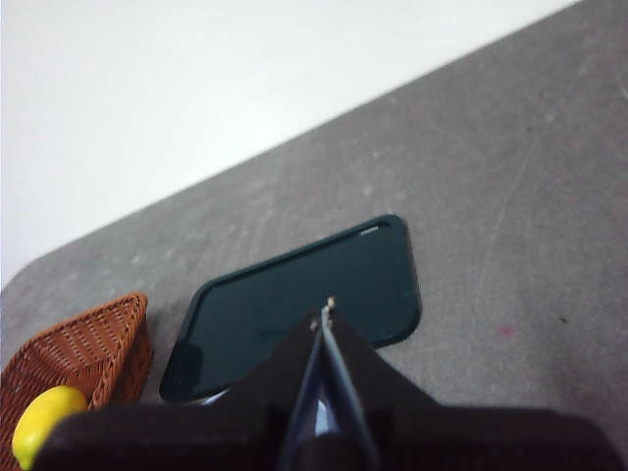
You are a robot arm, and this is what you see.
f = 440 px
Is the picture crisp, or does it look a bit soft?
It looks a bit soft, without much crisp detail.

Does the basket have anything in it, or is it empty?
It isn't empty; there's a yellow object in it.

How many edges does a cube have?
Twelve edges

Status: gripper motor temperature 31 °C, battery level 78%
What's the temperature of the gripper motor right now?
The gripper motor is at 31 °C.

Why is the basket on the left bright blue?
The basket on the left isn't blue; it's a reddish-brown colour.

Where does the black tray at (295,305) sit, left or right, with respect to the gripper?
Left.

